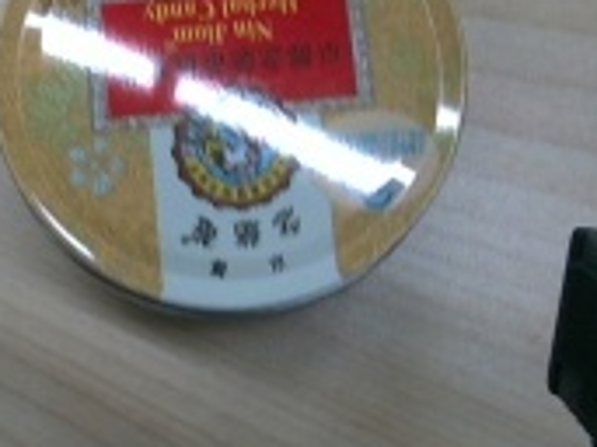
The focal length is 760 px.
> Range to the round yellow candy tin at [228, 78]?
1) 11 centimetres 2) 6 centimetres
1
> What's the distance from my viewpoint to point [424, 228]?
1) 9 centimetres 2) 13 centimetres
2
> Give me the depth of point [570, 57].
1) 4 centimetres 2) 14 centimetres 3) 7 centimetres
2
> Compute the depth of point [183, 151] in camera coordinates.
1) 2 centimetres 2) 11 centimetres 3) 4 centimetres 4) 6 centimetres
2
